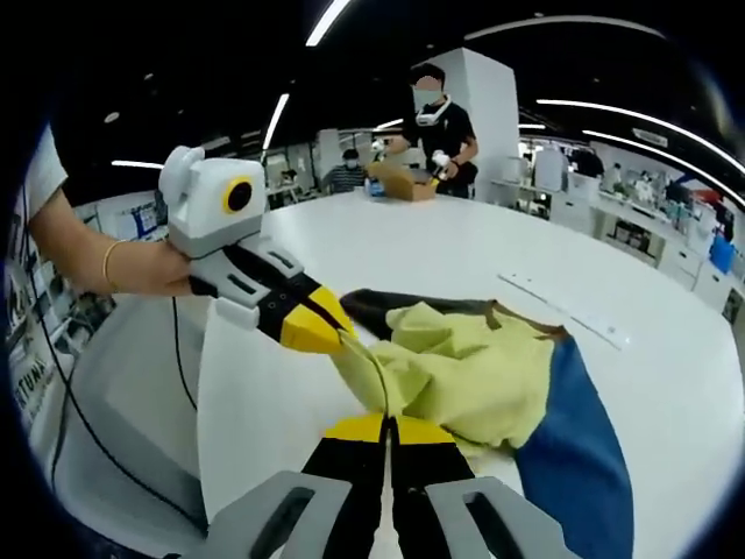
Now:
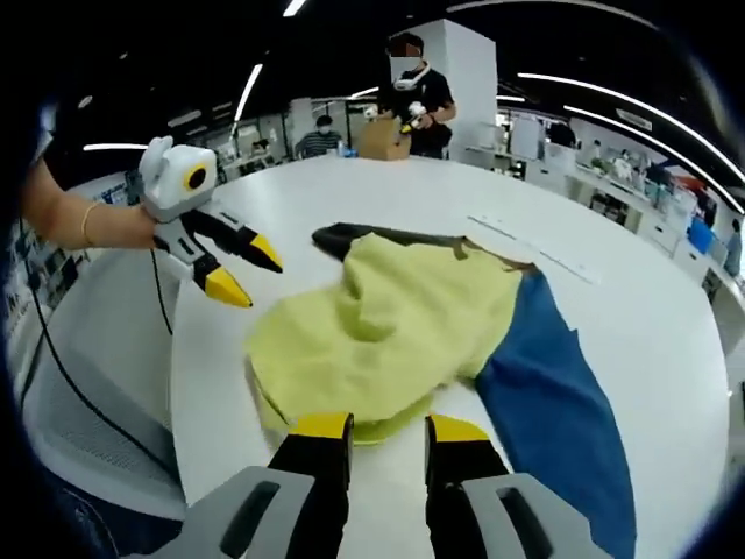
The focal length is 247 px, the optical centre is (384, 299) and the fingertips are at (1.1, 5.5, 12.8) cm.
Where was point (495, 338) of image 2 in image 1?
[533, 413]
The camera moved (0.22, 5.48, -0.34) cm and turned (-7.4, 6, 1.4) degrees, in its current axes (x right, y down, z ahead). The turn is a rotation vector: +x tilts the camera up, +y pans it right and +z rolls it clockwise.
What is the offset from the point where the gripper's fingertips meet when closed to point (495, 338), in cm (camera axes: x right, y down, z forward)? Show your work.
Match in image 1: (533, 413)
Lens distortion: too large to triangulate
Depth ≈ 21.9 cm
Right of the camera ≈ 10.7 cm
Down from the camera ≈ 3.7 cm
From the fingertips = (right, down, depth) − fingertips = (10.7, 3.7, 21.9) − (1.1, 5.5, 12.8) = (9.6, -1.8, 9.1) cm
Between the fingers? no
